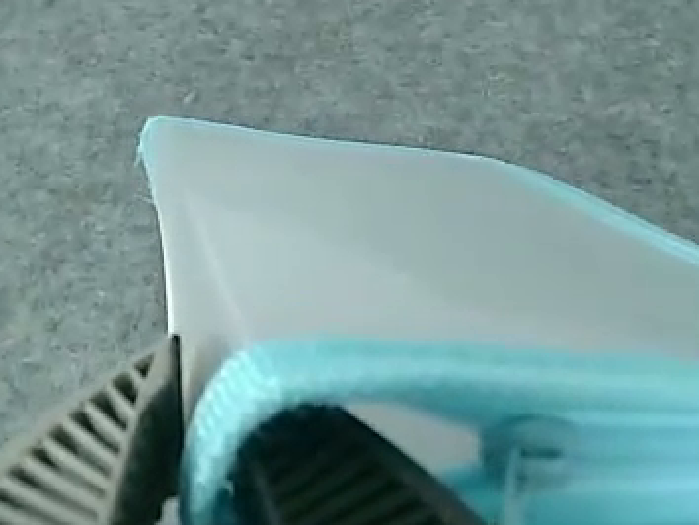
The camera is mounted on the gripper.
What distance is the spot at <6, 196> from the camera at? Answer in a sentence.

The camera sees the spot at <6, 196> at a depth of 35.0 centimetres.

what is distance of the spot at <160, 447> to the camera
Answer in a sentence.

The distance between the lens and the spot at <160, 447> is 10.6 centimetres.

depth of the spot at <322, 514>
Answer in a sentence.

The spot at <322, 514> has a depth from the camera of 8.8 centimetres.

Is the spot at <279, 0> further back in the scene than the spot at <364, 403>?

Yes

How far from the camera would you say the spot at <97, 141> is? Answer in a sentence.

As far as I can tell, the spot at <97, 141> is 36.8 centimetres from the camera.

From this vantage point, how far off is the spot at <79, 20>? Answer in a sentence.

From where the picture was taken, the spot at <79, 20> is about 39.3 centimetres away.

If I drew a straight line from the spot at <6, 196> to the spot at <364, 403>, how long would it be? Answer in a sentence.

The actual distance between the spot at <6, 196> and the spot at <364, 403> is close to 28.8 centimetres.

